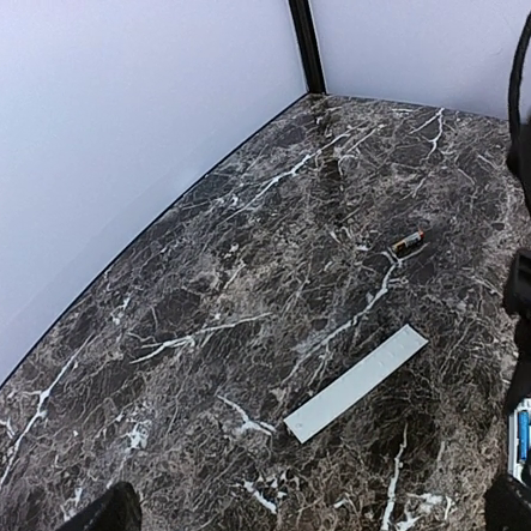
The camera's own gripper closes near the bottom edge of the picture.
Prompt: Determine whether the thin white strip is within 0.4 m of the end-effector fingertips.
Response: yes

